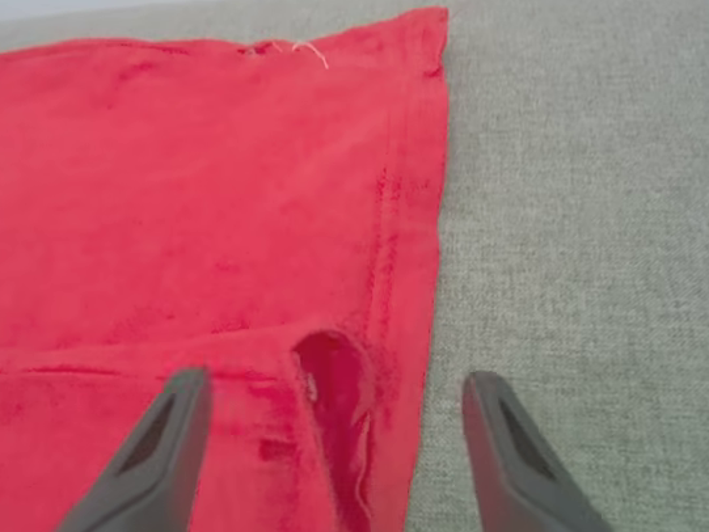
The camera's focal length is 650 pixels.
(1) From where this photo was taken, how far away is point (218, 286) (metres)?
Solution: 0.186 m
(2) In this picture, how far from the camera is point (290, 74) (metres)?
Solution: 0.246 m
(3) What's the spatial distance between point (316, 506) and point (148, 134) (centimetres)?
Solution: 15.6 cm
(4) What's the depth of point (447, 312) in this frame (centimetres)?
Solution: 17.9 cm
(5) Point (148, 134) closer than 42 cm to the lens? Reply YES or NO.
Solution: YES
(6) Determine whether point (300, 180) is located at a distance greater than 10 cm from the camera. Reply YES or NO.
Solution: YES
